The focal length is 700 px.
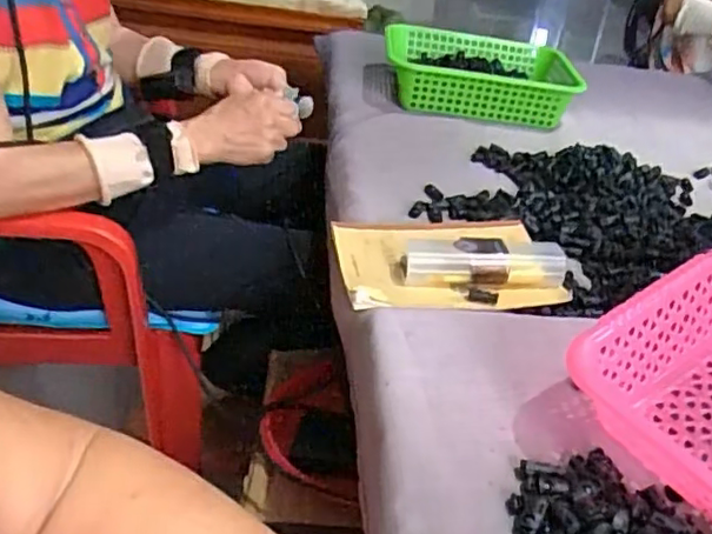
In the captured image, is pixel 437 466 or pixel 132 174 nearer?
pixel 437 466

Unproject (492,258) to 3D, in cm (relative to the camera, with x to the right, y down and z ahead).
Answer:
(13.1, -0.8, 64.9)

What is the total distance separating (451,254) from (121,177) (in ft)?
1.140

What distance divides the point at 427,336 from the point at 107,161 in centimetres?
38.4

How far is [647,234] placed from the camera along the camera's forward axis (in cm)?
75.2

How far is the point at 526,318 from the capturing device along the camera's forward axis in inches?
24.31

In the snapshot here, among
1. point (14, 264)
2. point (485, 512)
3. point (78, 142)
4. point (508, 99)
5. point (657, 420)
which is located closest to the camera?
point (485, 512)

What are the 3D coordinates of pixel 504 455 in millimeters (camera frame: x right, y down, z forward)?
(104, 131, 474)

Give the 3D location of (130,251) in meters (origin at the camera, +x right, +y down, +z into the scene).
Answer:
(-0.233, -0.017, 0.771)

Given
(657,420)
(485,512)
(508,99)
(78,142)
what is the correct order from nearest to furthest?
(485,512) < (657,420) < (78,142) < (508,99)

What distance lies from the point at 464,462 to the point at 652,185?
572 millimetres

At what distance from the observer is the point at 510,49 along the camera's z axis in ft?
3.717

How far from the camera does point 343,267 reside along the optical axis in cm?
66.6

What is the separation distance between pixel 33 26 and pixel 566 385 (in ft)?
2.039

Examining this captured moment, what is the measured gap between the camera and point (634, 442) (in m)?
0.490

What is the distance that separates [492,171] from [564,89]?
20.5 cm

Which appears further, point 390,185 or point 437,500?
point 390,185

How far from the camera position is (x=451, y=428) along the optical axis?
19.15 inches

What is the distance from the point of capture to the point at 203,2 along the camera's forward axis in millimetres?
1803

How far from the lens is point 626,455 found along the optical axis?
19.20 inches

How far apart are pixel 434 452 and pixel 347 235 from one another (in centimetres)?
29.4

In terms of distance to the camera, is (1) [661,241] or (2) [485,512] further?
(1) [661,241]

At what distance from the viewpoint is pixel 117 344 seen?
86.5cm
